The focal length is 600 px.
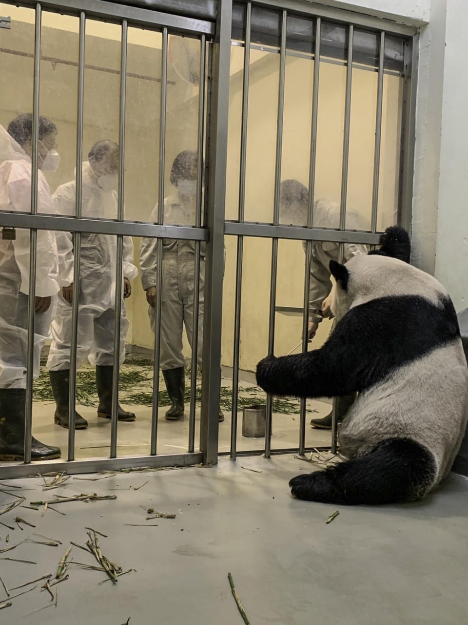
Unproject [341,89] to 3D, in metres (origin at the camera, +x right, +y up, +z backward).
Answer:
(0.67, 1.38, -3.73)

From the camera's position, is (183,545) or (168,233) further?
(168,233)

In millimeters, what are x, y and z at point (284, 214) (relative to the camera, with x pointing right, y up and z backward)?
(304, 592, -3635)

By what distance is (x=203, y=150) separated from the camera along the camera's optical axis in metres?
3.47

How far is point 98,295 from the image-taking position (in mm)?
3547

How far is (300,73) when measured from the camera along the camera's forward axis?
3.61 metres

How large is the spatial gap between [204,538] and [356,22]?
3083mm

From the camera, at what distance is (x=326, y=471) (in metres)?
2.95

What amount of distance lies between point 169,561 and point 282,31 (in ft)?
9.58

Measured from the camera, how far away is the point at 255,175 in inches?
141

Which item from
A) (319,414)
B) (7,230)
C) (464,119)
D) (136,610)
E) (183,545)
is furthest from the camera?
(319,414)

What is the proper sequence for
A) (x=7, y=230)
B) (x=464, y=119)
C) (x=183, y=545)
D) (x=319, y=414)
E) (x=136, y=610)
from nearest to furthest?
(x=136, y=610) → (x=183, y=545) → (x=7, y=230) → (x=464, y=119) → (x=319, y=414)

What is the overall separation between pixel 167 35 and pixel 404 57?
158cm

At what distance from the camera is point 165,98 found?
3.33 meters

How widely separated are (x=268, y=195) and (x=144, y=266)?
860mm

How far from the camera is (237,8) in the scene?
346 centimetres

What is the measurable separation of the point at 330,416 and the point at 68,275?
212 cm

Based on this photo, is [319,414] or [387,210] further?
[319,414]

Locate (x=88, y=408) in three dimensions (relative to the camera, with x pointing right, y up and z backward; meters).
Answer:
(-0.99, -0.65, -4.10)

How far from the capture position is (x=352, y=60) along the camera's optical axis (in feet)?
12.3

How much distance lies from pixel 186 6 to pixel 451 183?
6.12 feet

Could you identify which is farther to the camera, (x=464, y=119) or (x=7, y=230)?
(x=464, y=119)

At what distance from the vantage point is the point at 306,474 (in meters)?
2.98
